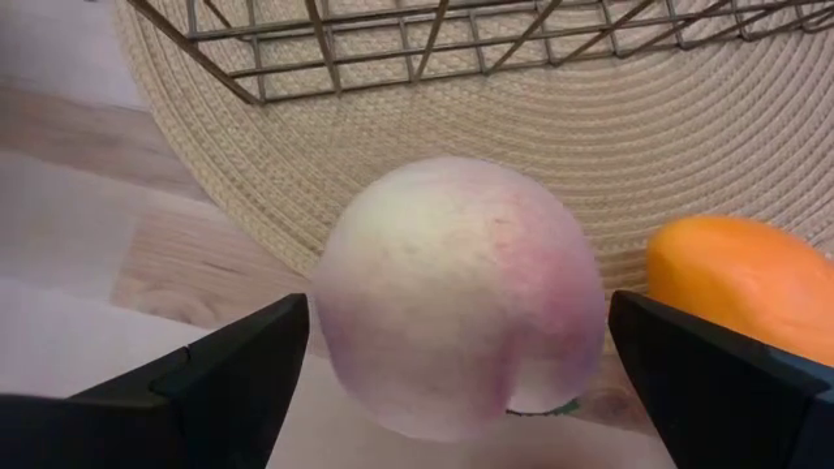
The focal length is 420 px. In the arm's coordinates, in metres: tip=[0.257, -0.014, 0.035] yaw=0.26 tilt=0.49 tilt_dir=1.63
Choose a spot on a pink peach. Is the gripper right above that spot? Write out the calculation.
Pink peach: at (458, 300)
Where the gripper would land: (459, 312)
Error right in the picture ≈ -0.003 m
Error up in the picture ≈ 0.003 m
Picture right, in the arm's axes = (cos(yaw), sin(yaw)) = (cos(0.26), sin(0.26)) = (0.966, 0.257)
Picture up, in the arm's axes = (-sin(yaw), cos(yaw)) = (-0.257, 0.966)
Move = error right · picture right + error up · picture up = -0.003 · (0.966, 0.257) + 0.003 · (-0.257, 0.966) = (-0.004, 0.002) m
Target = tip + move = (0.257, -0.014) + (-0.004, 0.002) = (0.253, -0.012) m
Distance to move = √((-0.004)² + 0.002²) = 0.004 m
Lined up (within 0.02 m)? 0.004 < 0.02, so yes
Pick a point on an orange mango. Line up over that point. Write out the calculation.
Orange mango: at (742, 287)
Where the gripper would land: (459, 312)
Error right in the picture ≈ 0.078 m
Error up in the picture ≈ 0.005 m
Picture right, in the arm's axes = (cos(yaw), sin(yaw)) = (cos(0.26), sin(0.26)) = (0.966, 0.257)
Picture up, in the arm's axes = (-sin(yaw), cos(yaw)) = (-0.257, 0.966)
Move = error right · picture right + error up · picture up = 0.078 · (0.966, 0.257) + 0.005 · (-0.257, 0.966) = (0.074, 0.025) m
Target = tip + move = (0.257, -0.014) + (0.074, 0.025) = (0.331, 0.011) m
Distance to move = √(0.074² + 0.025²) = 0.078 m
Already lined up (within 0.02 m)? 0.078 ≥ 0.02, so no
